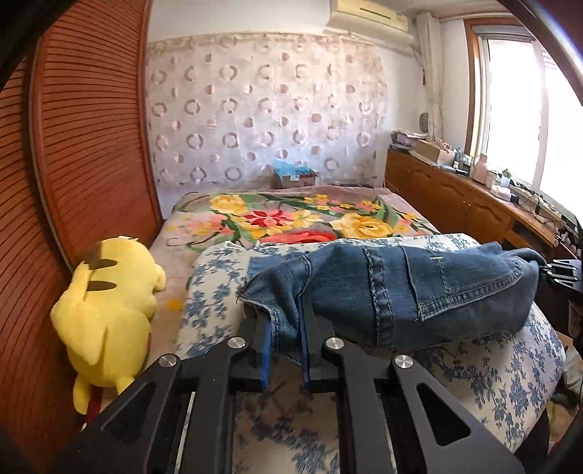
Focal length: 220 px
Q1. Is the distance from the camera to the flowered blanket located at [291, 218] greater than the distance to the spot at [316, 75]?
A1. No.

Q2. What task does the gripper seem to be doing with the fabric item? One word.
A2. Folding

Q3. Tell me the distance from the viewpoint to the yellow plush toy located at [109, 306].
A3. Approximately 37 cm.

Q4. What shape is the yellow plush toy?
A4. It's a rounded, chubby animal shape with stubby limbs.

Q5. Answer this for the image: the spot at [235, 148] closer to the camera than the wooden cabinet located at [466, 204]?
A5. No.

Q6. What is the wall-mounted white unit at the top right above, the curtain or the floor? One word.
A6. Curtain

